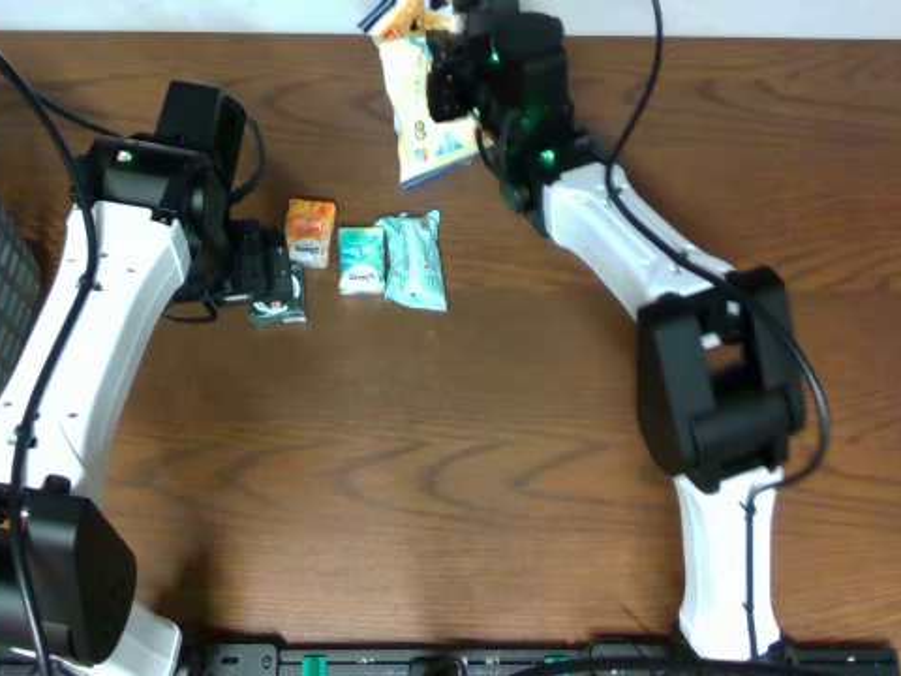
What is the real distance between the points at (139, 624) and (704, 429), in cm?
40.8
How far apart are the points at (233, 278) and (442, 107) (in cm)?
27.8
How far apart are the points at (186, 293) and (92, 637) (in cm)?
31.4
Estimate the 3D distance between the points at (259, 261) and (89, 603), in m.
0.34
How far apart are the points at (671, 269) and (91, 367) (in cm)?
36.8
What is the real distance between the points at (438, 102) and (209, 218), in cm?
34.1
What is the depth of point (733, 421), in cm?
55.2
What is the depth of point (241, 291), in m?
0.70
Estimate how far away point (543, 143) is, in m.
0.74
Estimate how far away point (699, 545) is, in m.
0.63
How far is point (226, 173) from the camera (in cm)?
62.3
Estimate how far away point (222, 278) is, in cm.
68.2
